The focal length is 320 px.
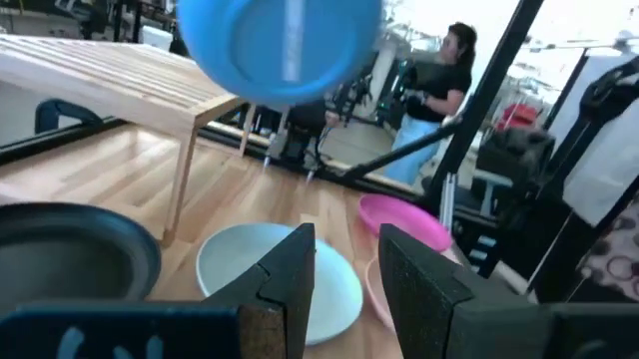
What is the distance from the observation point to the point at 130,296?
29.4 centimetres

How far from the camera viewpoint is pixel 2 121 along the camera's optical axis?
1.937 feet

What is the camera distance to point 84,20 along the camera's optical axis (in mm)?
4343

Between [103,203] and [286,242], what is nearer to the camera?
[286,242]

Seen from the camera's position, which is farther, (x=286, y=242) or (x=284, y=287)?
(x=286, y=242)

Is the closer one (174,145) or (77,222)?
(77,222)

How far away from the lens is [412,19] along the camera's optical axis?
348.4 centimetres

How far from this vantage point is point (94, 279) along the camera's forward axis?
0.30m

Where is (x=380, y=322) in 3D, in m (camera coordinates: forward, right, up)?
(0.389, 0.071, -0.170)

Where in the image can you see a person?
(439, 91)

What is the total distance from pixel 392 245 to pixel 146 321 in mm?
67

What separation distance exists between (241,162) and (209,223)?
0.907ft

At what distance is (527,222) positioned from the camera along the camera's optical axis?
813 millimetres

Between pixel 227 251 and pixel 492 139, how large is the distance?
89.66 inches

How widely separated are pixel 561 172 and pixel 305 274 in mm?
924

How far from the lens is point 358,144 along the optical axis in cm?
326.6

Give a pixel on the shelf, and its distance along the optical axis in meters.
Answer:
(111,70), 0.386 meters

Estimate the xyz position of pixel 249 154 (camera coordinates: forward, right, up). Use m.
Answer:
(0.766, -0.172, 0.067)

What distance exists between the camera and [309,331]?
0.33 meters
